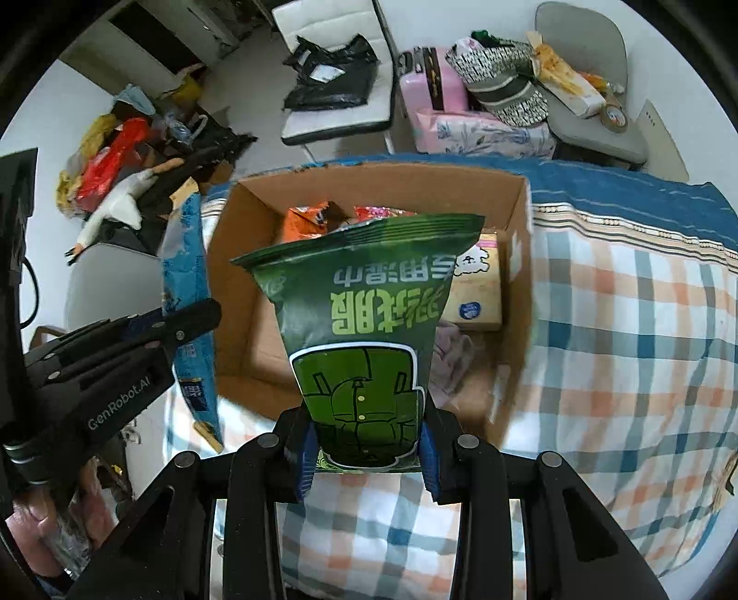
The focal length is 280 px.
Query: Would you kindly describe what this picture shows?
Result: Black grippers hold a green packet above an open cardboard box on a checked cloth and a blue packet beside it, with chairs and assorted belongings in the background.
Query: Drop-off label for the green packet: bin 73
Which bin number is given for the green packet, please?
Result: Bin 73
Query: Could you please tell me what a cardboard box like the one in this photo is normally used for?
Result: It is normally used for storing or shipping items.
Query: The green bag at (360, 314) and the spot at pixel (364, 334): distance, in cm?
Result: 0.6
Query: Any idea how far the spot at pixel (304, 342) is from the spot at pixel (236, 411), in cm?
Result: 34.6
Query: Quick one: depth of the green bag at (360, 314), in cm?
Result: 7.8
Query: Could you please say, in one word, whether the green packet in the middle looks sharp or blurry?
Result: Sharp
